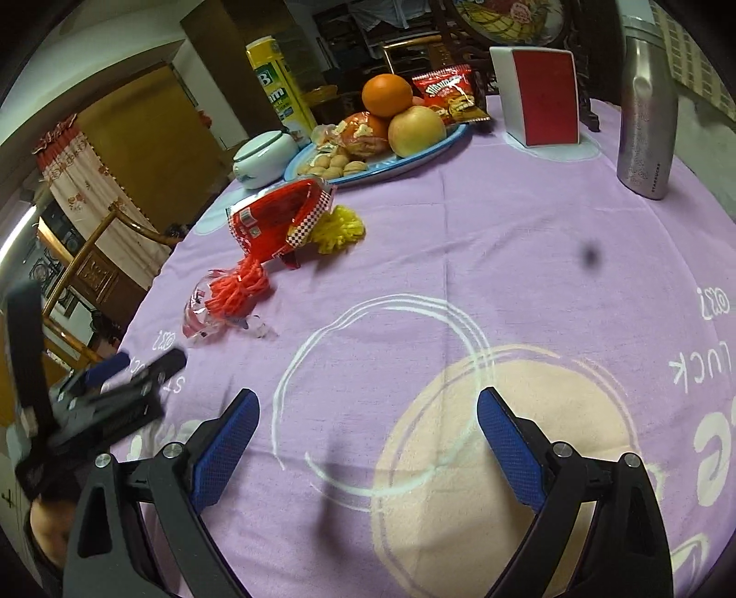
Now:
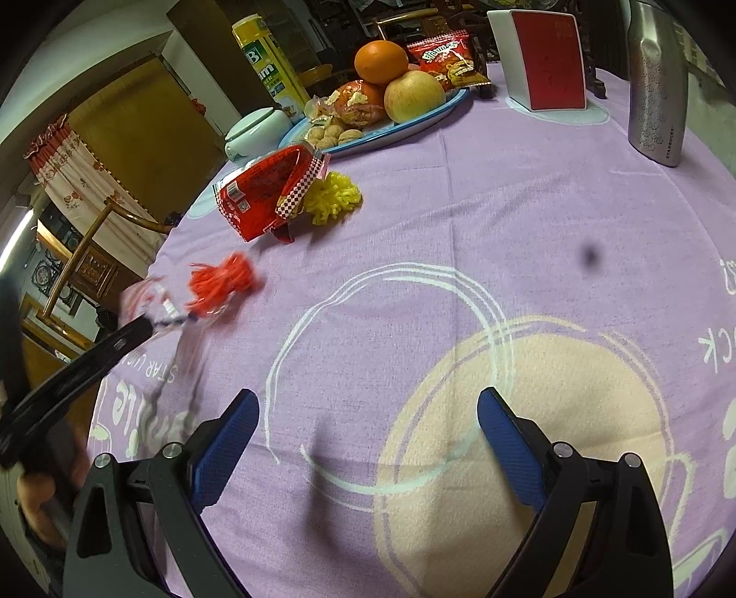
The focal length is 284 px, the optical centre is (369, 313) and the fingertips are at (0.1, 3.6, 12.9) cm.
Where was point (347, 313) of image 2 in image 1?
[350, 337]
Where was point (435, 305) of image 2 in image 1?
[429, 333]
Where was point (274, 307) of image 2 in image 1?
[281, 329]
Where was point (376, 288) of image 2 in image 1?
[377, 316]
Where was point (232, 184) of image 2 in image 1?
[245, 210]
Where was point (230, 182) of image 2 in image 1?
[243, 208]
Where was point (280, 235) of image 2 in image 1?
[287, 261]
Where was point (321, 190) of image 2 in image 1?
[328, 222]
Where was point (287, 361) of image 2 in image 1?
[293, 378]
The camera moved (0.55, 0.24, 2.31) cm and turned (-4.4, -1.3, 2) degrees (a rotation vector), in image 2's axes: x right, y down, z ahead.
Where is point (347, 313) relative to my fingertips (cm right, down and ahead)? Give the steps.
Match in image 1: (350, 337)
Lens distortion: small
Corrected for the turn = (350, 337) rotated by (4.4, 1.3, -2) degrees = (357, 316)
Disparity in x = 357 - 347 = 10 px
Pixels from centre = 357 - 369 = -12 px
Depth = (focal length * move right - pixels from centre * move ahead) / disparity = (284 * 0.55 - (-12) * 2.31) / 10 = (156.2 - (-27.72)) / 10 = 183.92 / 10 = 18.4 cm
Right of the camera = (x - centre x) * depth / focal length = (347 - 369) * 18.4 / 284 = -1.4 cm
Down from the camera = (y - centre y) * depth / focal length = (313 - 313) * 18.4 / 284 = 0.0 cm
From the fingertips = (right, down, depth) - fingertips = (-1.4, 0.0, 18.4) - (0.1, 3.6, 12.9) = (-1.5, -3.6, 5.5) cm
Between the fingers? no
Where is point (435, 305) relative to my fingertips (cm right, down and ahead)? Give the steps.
Match in image 1: (429, 333)
Lens distortion: small
Corrected for the turn = (429, 333) rotated by (4.4, 1.3, -2) degrees = (436, 309)
Disparity in y = 309 - 305 = 4 px, too small to triangulate
Depth: about 16.2 cm
Right of the camera = (x - centre x) * depth / focal length = (435 - 369) * 16.2 / 284 = 3.8 cm
Down from the camera = (y - centre y) * depth / focal length = (305 - 313) * 16.2 / 284 = -0.5 cm
From the fingertips = (right, down, depth) - fingertips = (3.8, -0.5, 16.2) - (0.1, 3.6, 12.9) = (3.7, -4.1, 3.3) cm
Between the fingers? no
